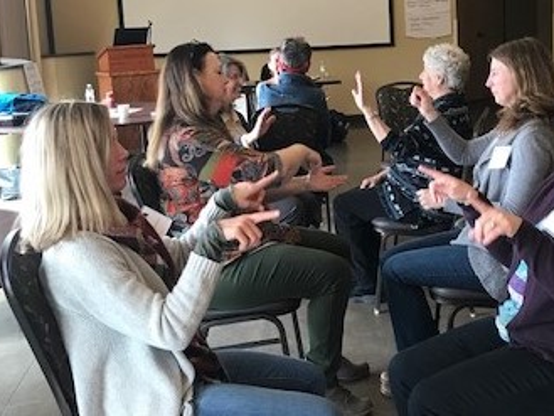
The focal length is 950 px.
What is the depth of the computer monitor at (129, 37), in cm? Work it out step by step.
Endpoints: (113, 36), (149, 36)
Actual size ~ 34.9 cm
Apparent size = 149 - 113 = 36 px
Depth = focal length * actual size / apparent size = 950 * 34.9 / 36 = 921.0 cm
